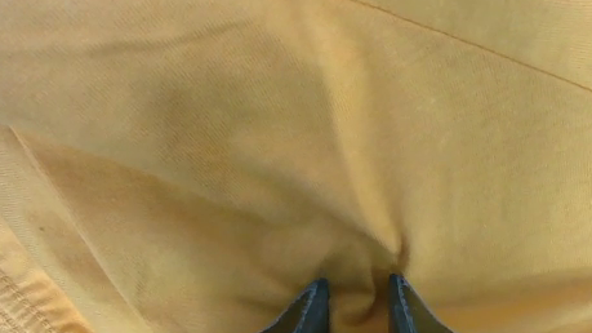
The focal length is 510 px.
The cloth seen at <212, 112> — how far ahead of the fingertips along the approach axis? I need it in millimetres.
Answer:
18 mm.
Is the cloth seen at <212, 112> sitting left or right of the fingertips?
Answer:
Left.
